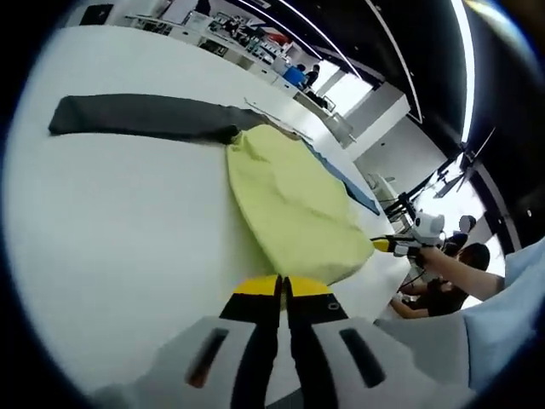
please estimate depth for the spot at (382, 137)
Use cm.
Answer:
436.5 centimetres
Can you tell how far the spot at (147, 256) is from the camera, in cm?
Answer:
10.2 centimetres
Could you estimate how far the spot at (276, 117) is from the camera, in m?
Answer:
0.511 metres
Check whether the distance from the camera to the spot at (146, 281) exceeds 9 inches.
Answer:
nope
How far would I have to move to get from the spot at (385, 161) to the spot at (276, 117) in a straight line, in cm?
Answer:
482.0 centimetres
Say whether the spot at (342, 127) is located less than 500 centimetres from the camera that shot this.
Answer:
yep
